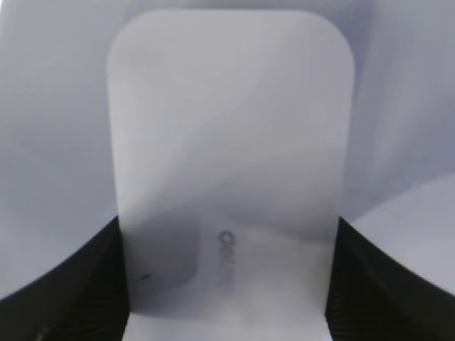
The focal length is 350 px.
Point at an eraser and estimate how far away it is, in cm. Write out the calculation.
Location: (227, 142)
Endpoints: (114, 175), (343, 175)
Span in pixels = 343 - 114 = 229 px
Real span ≈ 6.0 cm
Depth = focal length · real span / span in pixels = 350 · 6.0 / 229 = 9.2 cm
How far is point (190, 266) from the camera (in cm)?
10.0
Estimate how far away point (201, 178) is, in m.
0.092
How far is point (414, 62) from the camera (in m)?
0.117
